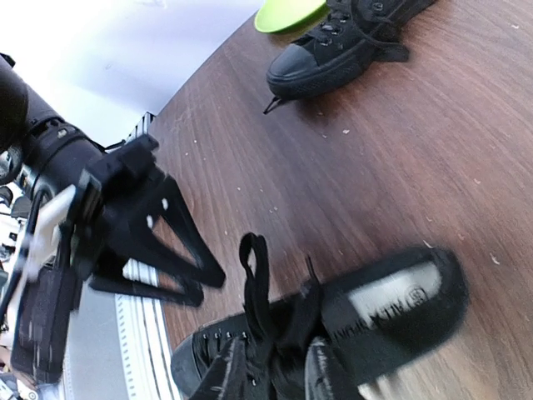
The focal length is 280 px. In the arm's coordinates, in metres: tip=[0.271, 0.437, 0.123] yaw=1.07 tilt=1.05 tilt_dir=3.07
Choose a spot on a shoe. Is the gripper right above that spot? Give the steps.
Shoe: at (386, 312)
Spot straight below the gripper: (341, 342)
Offset right in the picture ≈ 0.027 m
Offset up in the picture ≈ 0.014 m
Picture right, in the arm's axes = (cos(yaw), sin(yaw)) = (cos(1.07), sin(1.07)) = (0.480, 0.877)
Picture up, in the arm's axes = (-sin(yaw), cos(yaw)) = (-0.877, 0.480)
Move = offset right × picture right + offset up × picture up = 0.027 × (0.480, 0.877) + 0.014 × (-0.877, 0.480) = (0.001, 0.030) m
New position = tip + move = (0.271, 0.437) + (0.001, 0.030) = (0.272, 0.467) m
Distance to move = √(0.001² + 0.030²) = 0.030 m
Lined up (within 0.02 m)? 0.030 ≥ 0.02, so no
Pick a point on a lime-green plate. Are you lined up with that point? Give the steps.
Lime-green plate: at (276, 16)
Spot straight below the gripper: (341, 342)
Offset right in the picture ≈ -0.044 m
Offset up in the picture ≈ 0.432 m
Picture right, in the arm's axes = (cos(yaw), sin(yaw)) = (cos(1.07), sin(1.07)) = (0.480, 0.877)
Picture up, in the arm's axes = (-sin(yaw), cos(yaw)) = (-0.877, 0.480)
Move = offset right × picture right + offset up × picture up = -0.044 × (0.480, 0.877) + 0.432 × (-0.877, 0.480) = (-0.400, 0.169) m
New position = tip + move = (0.271, 0.437) + (-0.400, 0.169) = (-0.129, 0.606) m
Distance to move = √((-0.400)² + 0.169²) = 0.434 m
Lined up (within 0.02 m)? 0.434 ≥ 0.02, so no
